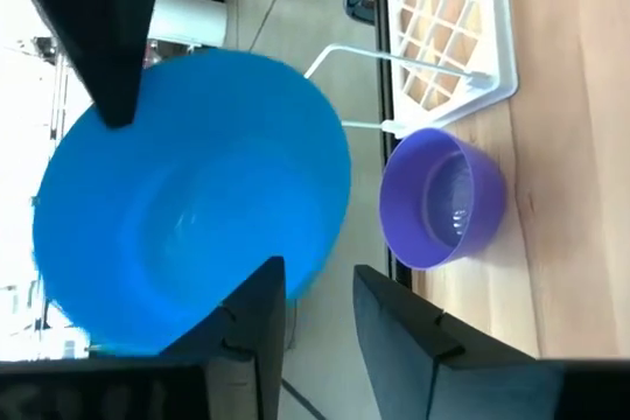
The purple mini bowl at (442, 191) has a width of 11.4 centimeters.
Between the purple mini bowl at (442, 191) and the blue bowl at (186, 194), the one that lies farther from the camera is the purple mini bowl.
